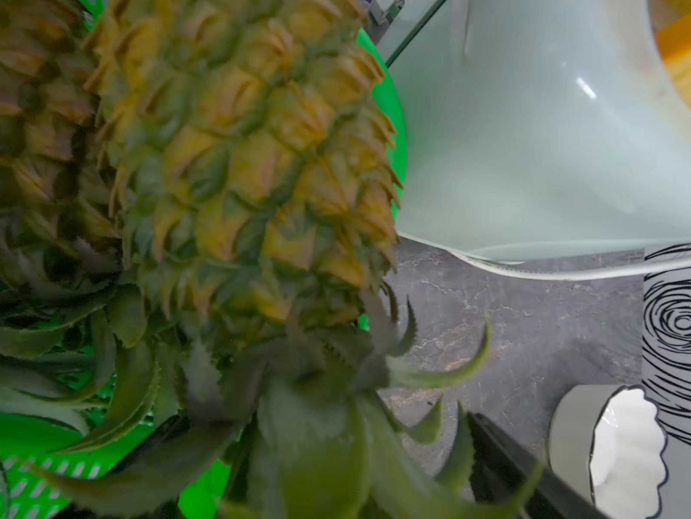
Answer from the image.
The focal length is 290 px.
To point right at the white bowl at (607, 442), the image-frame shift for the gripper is down.
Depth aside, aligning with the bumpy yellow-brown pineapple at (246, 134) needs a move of 1.7 centimetres left and 8.3 centimetres up.
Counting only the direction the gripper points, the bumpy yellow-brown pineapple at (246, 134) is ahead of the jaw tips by 0.6 centimetres.
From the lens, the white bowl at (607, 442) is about 33.4 centimetres away.
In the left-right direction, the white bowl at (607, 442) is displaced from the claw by 32.8 centimetres right.
